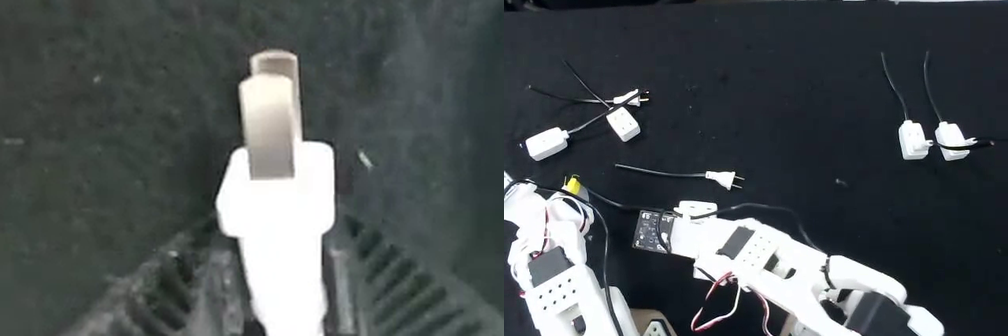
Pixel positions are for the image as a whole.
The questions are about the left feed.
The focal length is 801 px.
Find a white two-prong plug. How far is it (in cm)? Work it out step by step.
Pixel: (274, 193)
Opposite edges: (223, 235), (324, 235)
Size in the image = 324 - 223 = 101 px
Real size ~ 1.4 cm
Depth = focal length * real size / size in the image = 801 * 1.4 / 101 = 11.1 cm
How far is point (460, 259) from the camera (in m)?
0.127
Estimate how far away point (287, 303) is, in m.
0.112
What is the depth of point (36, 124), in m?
0.115
